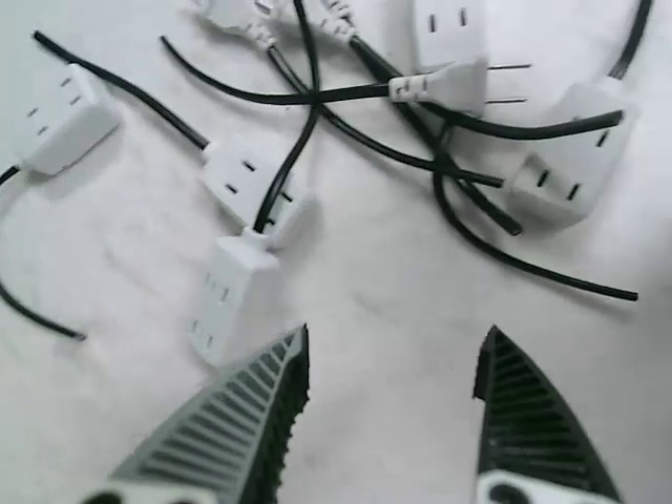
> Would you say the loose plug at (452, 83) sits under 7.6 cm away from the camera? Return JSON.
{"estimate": false}
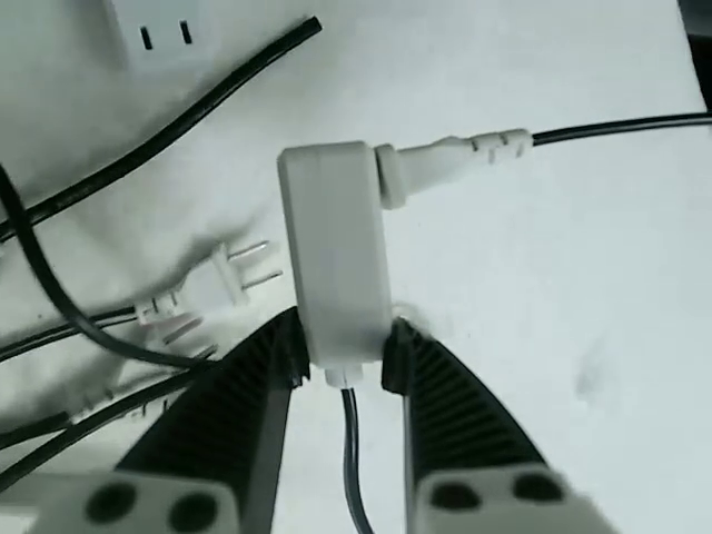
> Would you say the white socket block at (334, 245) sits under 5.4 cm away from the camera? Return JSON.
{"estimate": false}
